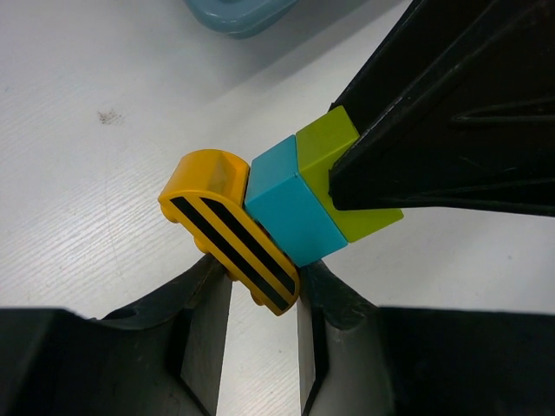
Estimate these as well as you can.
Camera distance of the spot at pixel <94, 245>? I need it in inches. 11.6 inches or so.
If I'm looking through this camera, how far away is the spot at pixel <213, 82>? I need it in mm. Its depth is about 326 millimetres.
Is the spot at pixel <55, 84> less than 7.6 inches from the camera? No
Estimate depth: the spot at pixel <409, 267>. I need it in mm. Maybe 333 millimetres.
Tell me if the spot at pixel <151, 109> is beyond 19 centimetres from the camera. Yes
